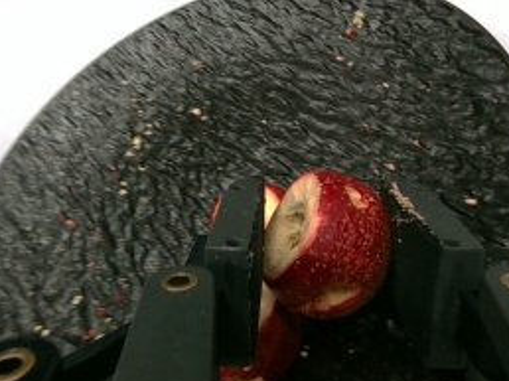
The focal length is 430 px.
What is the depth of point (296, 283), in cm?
7.9
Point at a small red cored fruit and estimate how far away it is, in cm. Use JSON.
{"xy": [328, 233], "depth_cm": 7.8}
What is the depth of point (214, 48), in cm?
20.1
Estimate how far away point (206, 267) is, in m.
0.07
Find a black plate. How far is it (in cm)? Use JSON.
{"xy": [259, 85], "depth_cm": 18.2}
